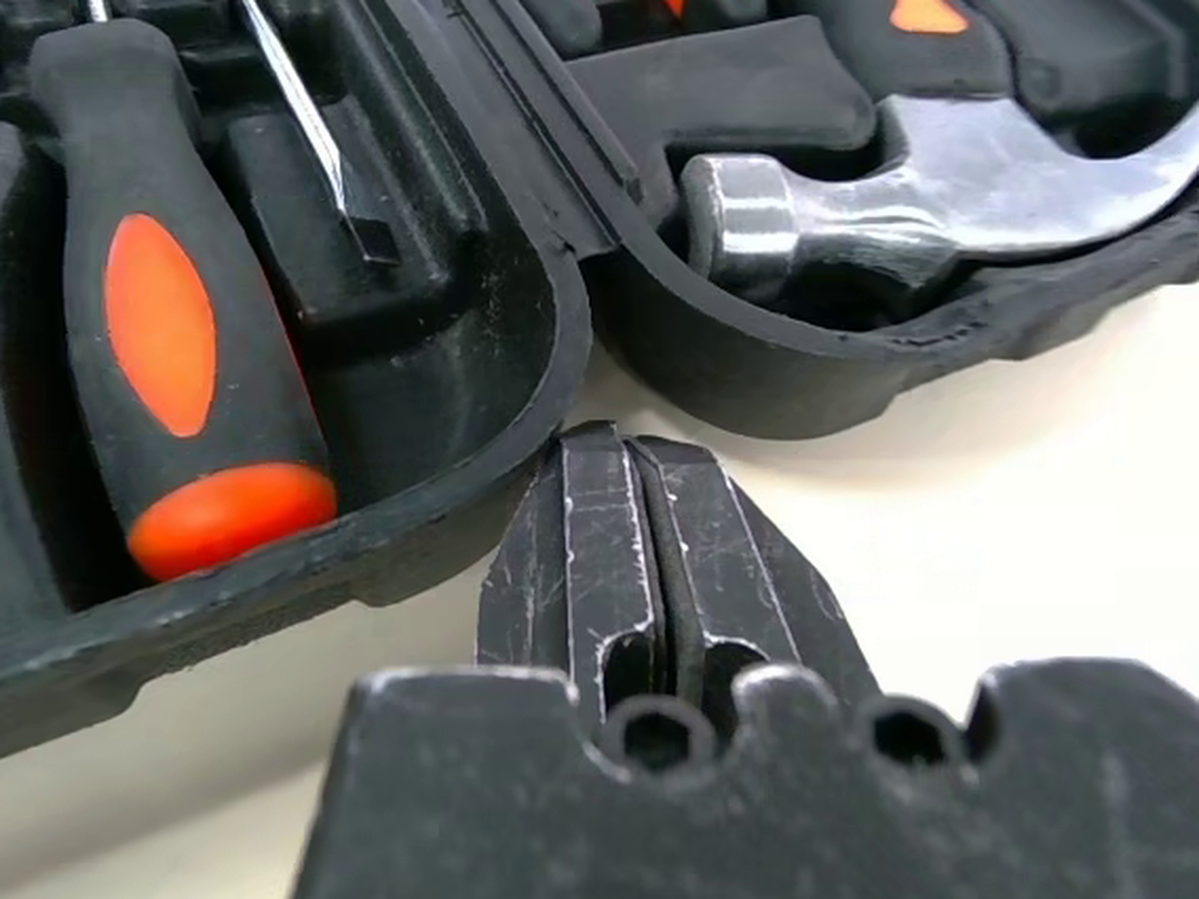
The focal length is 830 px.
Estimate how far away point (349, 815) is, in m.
0.045
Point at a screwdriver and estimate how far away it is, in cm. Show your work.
Pixel: (191, 393)
Edge pixels: (66, 271), (233, 216)
Span in pixels = sqrt((233 - 66)^2 + (271 - 216)^2) = 176 px
Actual span: about 2.2 cm
Depth = focal length * actual span / span in pixels = 830 * 2.2 / 176 = 10.4 cm
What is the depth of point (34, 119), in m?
0.127
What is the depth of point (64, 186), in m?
0.119
